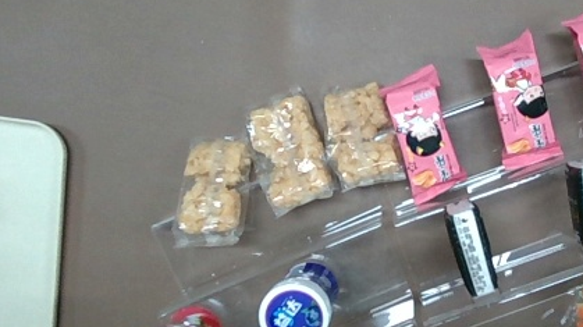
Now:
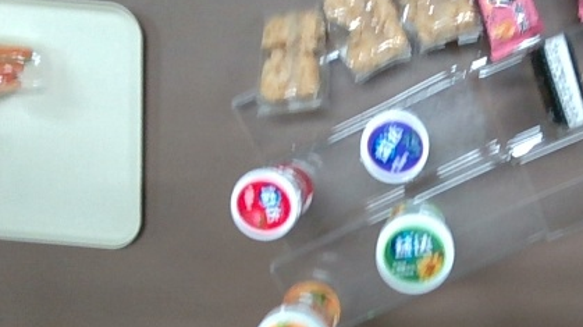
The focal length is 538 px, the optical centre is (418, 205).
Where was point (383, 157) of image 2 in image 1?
[282, 325]
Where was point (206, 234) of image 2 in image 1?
out of view
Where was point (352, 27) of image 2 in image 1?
[276, 162]
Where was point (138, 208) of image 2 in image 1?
[50, 323]
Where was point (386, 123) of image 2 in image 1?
[285, 293]
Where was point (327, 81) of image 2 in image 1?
[252, 208]
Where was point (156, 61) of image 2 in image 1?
[79, 178]
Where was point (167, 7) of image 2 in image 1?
[93, 126]
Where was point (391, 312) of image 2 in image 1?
out of view
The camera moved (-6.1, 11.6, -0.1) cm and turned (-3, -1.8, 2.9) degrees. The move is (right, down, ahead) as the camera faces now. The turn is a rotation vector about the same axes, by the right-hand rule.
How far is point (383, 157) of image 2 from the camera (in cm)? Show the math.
Same point in image 1: (282, 325)
Lens distortion: small
Without the rotation = (282, 325) rotated by (3, 1.8, -2.9) degrees = (307, 301)
Shift in y = 301 − 157 = 144 px
Pixels from centre = 301 − 205 = 96 px
Depth = (focal length × move down − pixels from centre × move ahead) ÷ shift = (538 × 11.6 − 96 × (-0.1)) ÷ 144 = (6240.8 − (-9.6)) ÷ 144 = 6250.4 ÷ 144 = 43.4 cm
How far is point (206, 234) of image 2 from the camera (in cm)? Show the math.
Same point in image 1: out of view, so can't triangulate
Depth ≈ 61.3 cm
